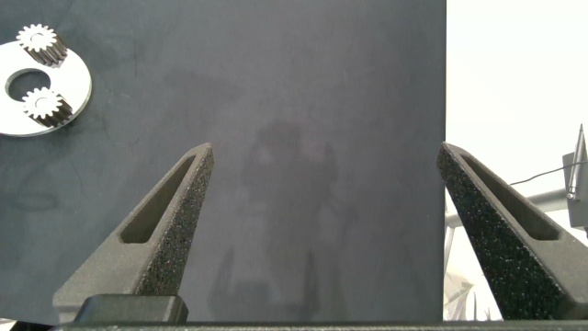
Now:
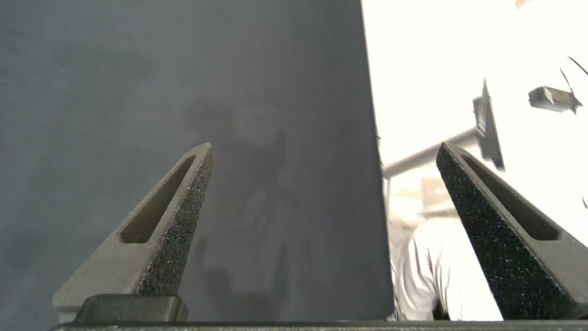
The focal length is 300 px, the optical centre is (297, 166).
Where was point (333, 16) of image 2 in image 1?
[411, 58]
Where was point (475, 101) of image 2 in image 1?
[565, 156]
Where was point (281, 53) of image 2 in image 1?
[355, 90]
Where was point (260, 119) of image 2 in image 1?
[326, 150]
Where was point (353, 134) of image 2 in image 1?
[418, 177]
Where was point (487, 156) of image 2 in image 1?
[577, 222]
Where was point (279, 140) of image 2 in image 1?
[342, 173]
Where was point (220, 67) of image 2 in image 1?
[296, 98]
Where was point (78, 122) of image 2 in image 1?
[171, 134]
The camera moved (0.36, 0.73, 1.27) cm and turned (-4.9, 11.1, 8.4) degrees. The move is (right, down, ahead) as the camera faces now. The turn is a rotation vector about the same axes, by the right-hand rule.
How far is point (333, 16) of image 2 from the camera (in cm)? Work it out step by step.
In image 1: (411, 58)
Lens distortion: small
Corrected for the turn = (411, 58) rotated by (4.9, -11.1, -8.4) degrees = (333, 23)
Parallax in y = 23 - 16 = 7 px, too small to triangulate
Depth: about 52.6 cm
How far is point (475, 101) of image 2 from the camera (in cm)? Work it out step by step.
In image 1: (565, 156)
Lens distortion: small
Corrected for the turn = (565, 156) rotated by (4.9, -11.1, -8.4) degrees = (472, 103)
Parallax in x = 472 - 475 = -3 px, too small to triangulate
Depth: about 77.5 cm
